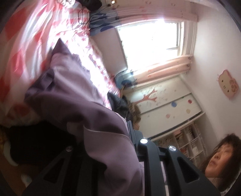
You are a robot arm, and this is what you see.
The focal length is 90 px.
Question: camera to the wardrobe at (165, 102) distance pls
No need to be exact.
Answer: About 6 feet.

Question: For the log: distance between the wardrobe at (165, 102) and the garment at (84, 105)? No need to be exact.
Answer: About 7 feet, straight-line.

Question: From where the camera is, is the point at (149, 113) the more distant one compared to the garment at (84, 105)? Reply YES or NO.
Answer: YES

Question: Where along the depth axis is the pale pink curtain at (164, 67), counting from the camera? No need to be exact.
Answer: Roughly 6 feet.

